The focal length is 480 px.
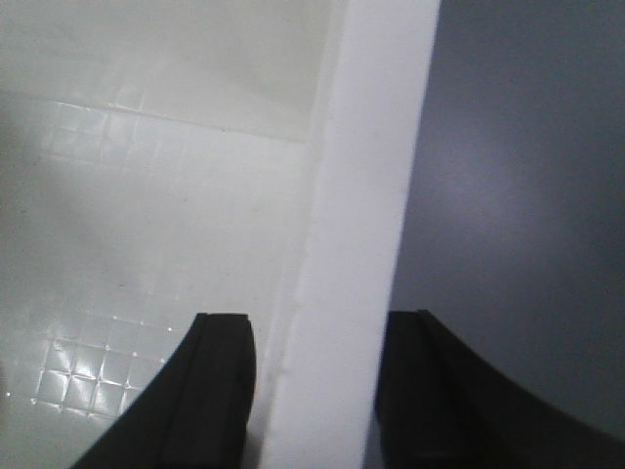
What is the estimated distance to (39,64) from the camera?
293mm

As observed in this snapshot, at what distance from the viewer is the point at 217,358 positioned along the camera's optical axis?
0.09 meters

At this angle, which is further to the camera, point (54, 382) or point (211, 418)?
point (54, 382)

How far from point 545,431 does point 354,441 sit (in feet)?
0.09

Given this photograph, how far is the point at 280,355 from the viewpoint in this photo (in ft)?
0.25

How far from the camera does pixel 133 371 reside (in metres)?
0.29

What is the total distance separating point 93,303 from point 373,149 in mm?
265

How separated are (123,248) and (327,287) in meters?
0.25

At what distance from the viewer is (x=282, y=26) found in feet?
0.66

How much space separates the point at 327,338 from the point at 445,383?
0.079ft

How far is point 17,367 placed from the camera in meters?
0.29

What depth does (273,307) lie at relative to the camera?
0.30 m

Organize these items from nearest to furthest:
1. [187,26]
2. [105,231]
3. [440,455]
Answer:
[440,455] < [187,26] < [105,231]

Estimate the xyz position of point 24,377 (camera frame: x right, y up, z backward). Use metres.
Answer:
(-0.170, -0.095, -0.289)

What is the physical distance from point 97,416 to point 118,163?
0.15 metres

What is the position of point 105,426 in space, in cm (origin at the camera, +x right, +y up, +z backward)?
(-12.5, -12.6, -29.5)

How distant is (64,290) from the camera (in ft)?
0.99

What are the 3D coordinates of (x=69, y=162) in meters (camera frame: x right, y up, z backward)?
(-0.156, 0.036, -0.314)

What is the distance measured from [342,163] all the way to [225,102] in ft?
0.69

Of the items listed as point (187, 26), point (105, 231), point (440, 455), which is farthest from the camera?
point (105, 231)

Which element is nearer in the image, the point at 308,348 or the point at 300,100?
the point at 308,348

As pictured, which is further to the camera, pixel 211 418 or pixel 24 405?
pixel 24 405

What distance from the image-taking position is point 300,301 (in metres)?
0.08
